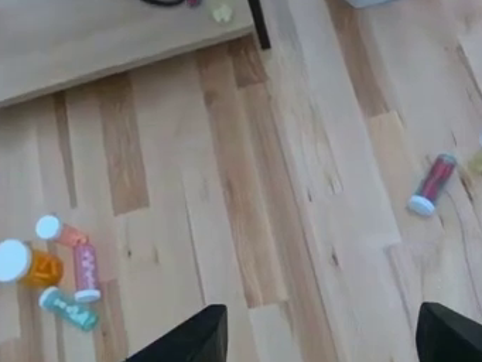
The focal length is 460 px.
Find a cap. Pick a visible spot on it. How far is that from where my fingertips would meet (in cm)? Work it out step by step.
Where the fingertips would meet: pixel (323, 323), depth ≈ 10.9 cm
Cap: pixel (10, 256), depth ≈ 46.7 cm
Forward = object depth - fingertip depth = 46.7 - 10.9 = 35.8 cm
Right of the fingertips ≈ -28.9 cm
Down from the fingertips ≈ -0.8 cm
Straight-line distance = sqrt(forward^2 + right^2 + down^2) = sqrt(35.8^2 + (-28.9)^2 + (-0.8)^2) = 46.0 cm
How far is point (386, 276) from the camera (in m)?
0.470
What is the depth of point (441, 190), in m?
0.479
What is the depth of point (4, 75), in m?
0.552
